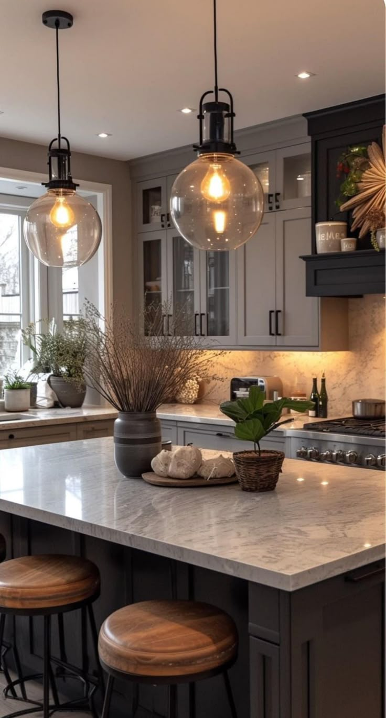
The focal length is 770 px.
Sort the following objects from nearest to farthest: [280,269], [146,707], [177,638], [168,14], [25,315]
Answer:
1. [177,638]
2. [146,707]
3. [168,14]
4. [280,269]
5. [25,315]

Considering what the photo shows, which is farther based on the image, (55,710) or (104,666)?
(55,710)

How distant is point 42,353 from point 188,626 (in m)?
3.87

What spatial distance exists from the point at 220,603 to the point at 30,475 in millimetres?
1026

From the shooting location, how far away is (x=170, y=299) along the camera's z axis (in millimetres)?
5625

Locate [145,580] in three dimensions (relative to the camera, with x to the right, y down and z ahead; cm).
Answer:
(-16, 75, 260)

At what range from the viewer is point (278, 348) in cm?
492

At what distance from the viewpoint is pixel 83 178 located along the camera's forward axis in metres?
5.59

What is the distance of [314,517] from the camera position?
7.43 feet

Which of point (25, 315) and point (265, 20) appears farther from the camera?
point (25, 315)

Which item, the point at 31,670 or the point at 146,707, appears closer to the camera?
the point at 146,707

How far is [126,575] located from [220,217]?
127cm

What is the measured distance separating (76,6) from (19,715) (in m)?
2.70

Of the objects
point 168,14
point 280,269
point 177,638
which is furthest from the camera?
point 280,269

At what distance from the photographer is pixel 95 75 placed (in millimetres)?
3852

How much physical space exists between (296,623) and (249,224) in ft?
4.10

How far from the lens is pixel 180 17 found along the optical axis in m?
3.17

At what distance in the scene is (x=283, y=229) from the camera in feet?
15.9

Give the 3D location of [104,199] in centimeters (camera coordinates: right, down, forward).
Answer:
(-67, -120, 576)

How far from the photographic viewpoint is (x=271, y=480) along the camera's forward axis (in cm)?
264

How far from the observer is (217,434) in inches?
193

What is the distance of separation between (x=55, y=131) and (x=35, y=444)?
6.64 feet

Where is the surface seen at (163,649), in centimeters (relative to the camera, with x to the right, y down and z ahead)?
(-7, 72, 189)
